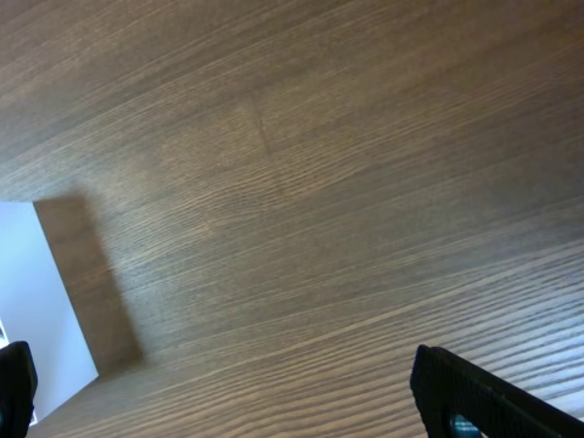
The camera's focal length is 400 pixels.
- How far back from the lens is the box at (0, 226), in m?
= 0.347
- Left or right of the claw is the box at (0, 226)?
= left
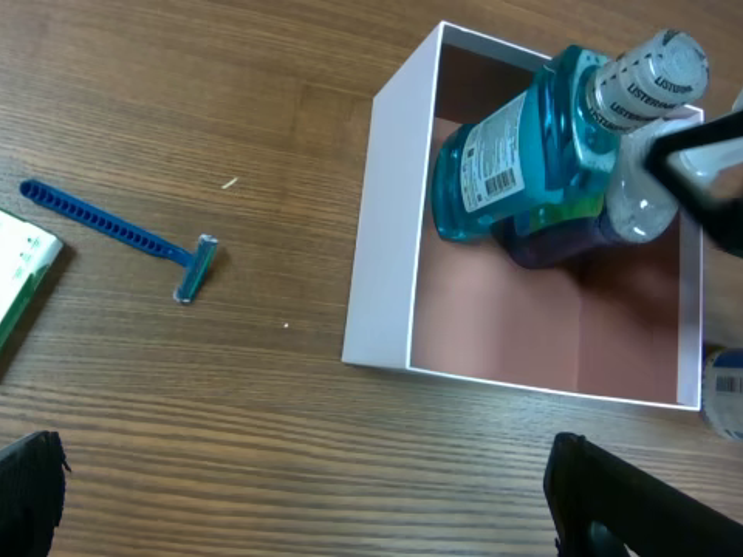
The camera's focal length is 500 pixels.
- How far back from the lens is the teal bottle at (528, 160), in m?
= 0.259
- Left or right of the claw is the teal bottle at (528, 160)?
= right
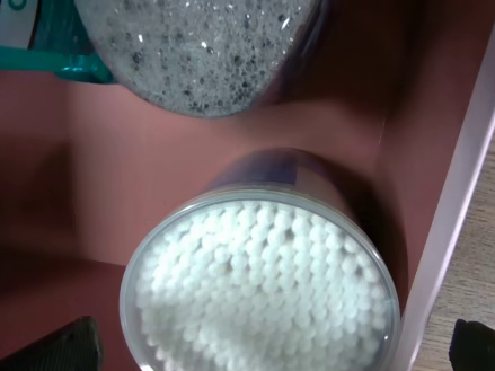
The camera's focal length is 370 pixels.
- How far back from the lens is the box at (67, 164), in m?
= 0.178
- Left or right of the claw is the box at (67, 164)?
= left
